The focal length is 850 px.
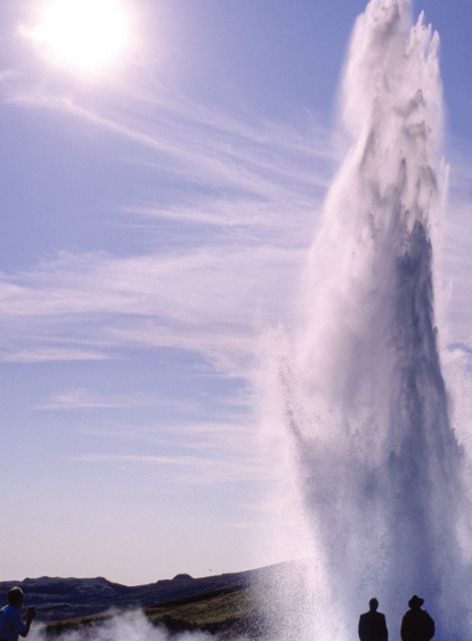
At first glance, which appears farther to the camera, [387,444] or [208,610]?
[208,610]

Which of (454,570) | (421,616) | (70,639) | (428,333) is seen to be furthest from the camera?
(70,639)

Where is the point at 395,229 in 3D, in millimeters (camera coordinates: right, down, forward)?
(6969, -3968, 37187)

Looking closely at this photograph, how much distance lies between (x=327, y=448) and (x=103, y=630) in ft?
152

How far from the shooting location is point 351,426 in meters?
33.7

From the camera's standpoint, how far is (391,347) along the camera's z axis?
114ft

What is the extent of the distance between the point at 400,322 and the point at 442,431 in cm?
498

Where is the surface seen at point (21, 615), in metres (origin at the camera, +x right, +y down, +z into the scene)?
(-3.49, 4.79, 13.85)

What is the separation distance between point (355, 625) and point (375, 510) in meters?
4.17

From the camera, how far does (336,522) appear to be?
3164 cm

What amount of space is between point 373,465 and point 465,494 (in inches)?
140

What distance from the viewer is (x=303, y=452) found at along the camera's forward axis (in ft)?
112

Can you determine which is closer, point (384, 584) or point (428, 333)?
point (384, 584)

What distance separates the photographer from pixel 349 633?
29450mm

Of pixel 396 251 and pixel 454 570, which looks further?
pixel 396 251

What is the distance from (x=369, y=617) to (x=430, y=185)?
23861 millimetres

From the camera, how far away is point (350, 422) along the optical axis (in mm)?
33909

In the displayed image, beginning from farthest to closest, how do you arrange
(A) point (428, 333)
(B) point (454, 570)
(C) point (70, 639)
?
(C) point (70, 639)
(A) point (428, 333)
(B) point (454, 570)

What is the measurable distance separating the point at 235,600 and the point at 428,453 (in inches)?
1961

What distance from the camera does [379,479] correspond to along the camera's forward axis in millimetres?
31656

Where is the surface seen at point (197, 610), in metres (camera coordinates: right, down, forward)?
(-3.46, 26.31, 77.03)

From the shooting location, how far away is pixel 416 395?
109 feet

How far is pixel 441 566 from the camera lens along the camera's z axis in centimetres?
2936
